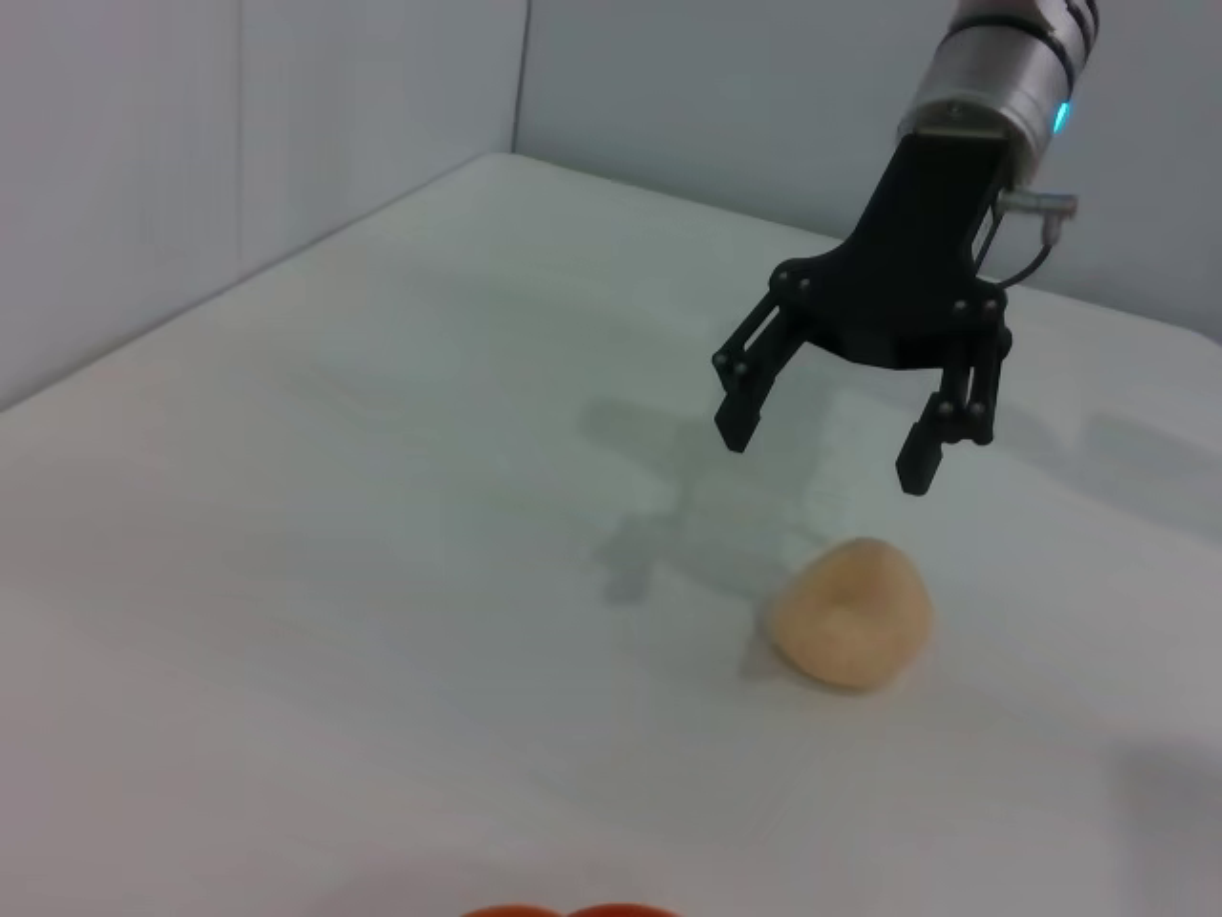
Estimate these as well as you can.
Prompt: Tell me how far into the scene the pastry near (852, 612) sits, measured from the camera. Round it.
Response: 0.47 metres

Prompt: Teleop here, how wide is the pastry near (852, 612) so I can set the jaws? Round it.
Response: 0.06 metres

